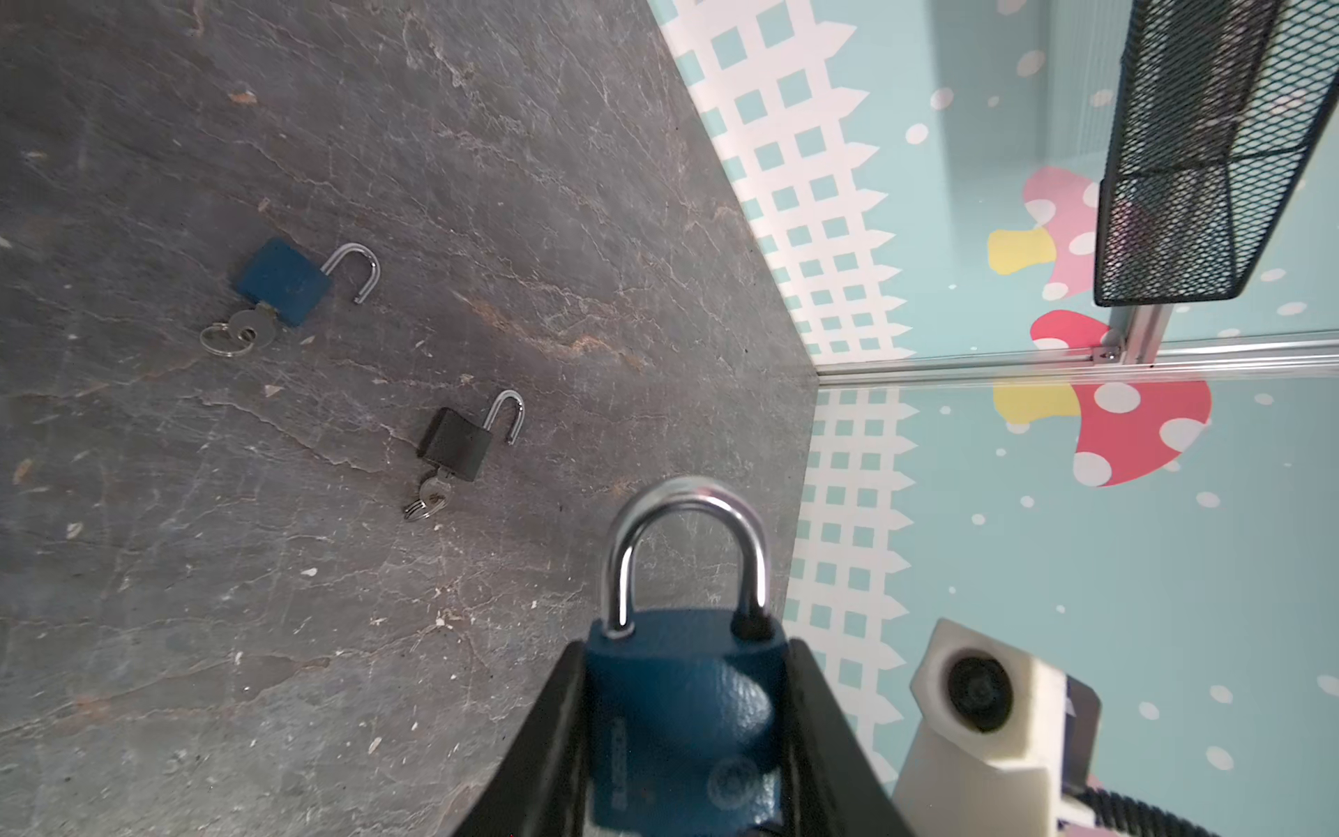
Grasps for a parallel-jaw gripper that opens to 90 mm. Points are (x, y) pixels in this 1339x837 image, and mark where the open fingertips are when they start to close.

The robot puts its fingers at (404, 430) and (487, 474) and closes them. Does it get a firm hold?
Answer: Yes

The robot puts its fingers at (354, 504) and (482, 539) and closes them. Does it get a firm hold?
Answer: No

